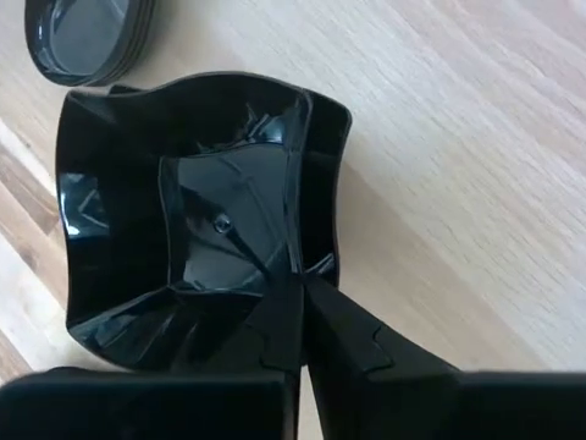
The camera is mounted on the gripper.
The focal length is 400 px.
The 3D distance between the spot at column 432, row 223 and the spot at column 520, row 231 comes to 2.8cm.
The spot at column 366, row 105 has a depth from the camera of 14.8cm.
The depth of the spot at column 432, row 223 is 14.8cm.
